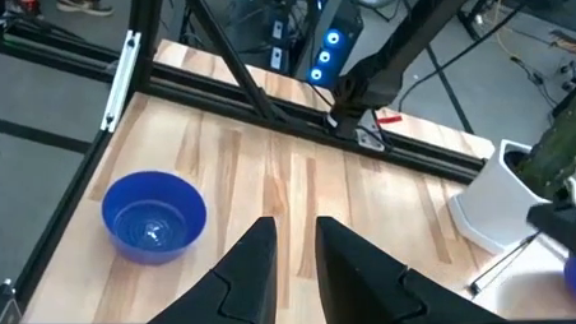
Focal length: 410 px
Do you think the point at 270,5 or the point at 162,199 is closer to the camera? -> the point at 162,199
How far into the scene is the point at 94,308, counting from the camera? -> ~41.5 centimetres
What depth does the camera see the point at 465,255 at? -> ~67.5 centimetres
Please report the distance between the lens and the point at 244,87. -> ~67.9 centimetres
